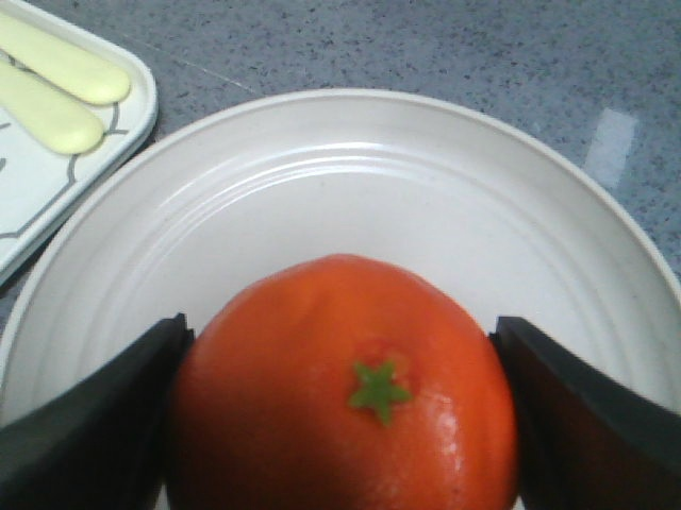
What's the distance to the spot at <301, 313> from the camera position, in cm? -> 8.9
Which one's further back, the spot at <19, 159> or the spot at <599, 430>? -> spot at <19, 159>
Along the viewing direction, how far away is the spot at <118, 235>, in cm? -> 17.2
